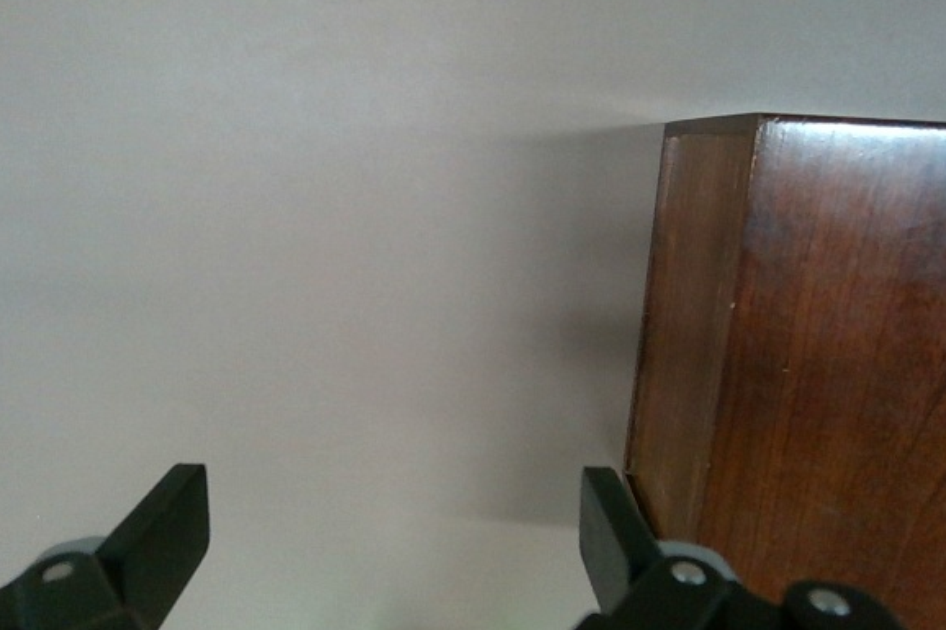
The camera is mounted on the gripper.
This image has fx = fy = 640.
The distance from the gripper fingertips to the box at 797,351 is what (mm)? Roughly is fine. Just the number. 317
